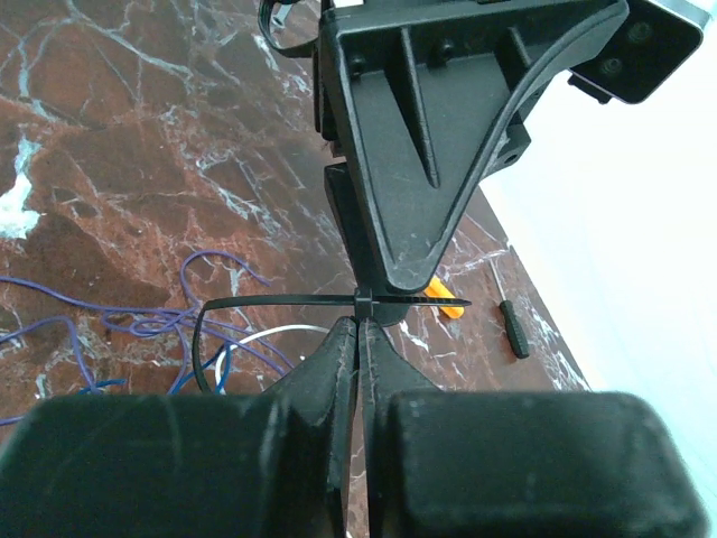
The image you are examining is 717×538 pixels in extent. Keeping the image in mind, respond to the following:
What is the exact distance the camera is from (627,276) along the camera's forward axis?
24.18 inches

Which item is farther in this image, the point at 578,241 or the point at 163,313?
the point at 578,241

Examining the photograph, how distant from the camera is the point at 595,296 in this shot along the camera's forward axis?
64.2 cm

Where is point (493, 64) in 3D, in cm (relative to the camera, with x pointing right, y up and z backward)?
(4.4, 6.9, -14.6)

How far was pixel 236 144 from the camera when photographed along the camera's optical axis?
1.151 ft

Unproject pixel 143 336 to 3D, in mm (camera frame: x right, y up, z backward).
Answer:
(-110, -33, -221)

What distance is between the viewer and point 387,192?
0.433 ft

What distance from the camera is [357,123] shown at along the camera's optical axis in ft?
0.434

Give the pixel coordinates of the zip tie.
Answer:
(361, 300)

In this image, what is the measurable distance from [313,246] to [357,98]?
22.0 cm

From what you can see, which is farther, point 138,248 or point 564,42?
point 138,248

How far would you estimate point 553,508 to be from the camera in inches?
1.29

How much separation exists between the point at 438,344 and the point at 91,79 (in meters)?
0.335

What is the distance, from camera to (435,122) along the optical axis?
0.455ft

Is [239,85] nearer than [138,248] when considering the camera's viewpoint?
No

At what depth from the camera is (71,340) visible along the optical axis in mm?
198

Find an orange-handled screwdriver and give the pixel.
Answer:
(454, 312)

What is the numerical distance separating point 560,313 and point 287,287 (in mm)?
505

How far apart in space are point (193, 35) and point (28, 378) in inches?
12.88
